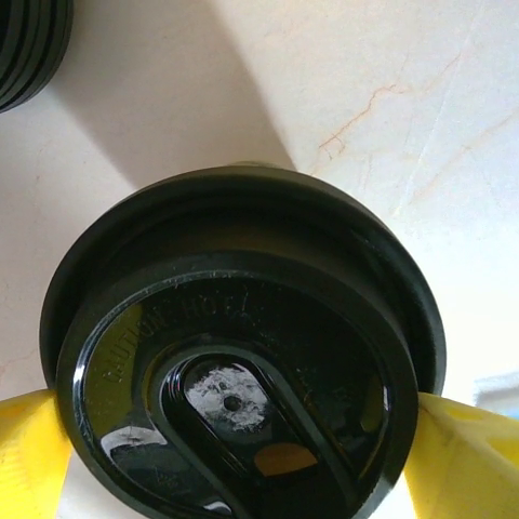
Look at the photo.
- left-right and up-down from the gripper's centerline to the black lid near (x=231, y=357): Left 0.0 inches, up 0.7 inches.
